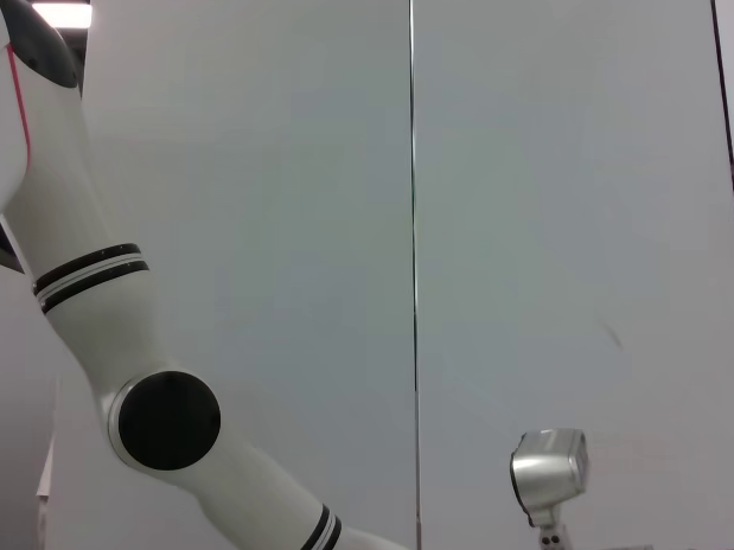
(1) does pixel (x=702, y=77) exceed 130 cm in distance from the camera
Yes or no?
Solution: No
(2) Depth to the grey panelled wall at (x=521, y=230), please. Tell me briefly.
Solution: 89.6 cm or so.
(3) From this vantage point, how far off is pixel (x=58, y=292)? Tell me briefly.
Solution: 45.6 cm.
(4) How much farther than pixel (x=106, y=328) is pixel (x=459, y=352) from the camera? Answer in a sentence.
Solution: Pixel (x=459, y=352) sits 40.4 cm further back.
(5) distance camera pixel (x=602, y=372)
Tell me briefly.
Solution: Roughly 87.0 cm.
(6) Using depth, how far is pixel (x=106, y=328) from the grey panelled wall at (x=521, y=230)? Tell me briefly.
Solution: Roughly 57.0 cm in a straight line.
